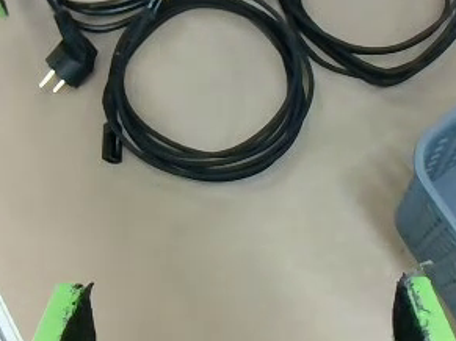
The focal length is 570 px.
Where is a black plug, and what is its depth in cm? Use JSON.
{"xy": [72, 58], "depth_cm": 44.6}
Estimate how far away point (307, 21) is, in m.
0.457
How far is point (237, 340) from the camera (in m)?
0.386
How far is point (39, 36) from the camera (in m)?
0.495
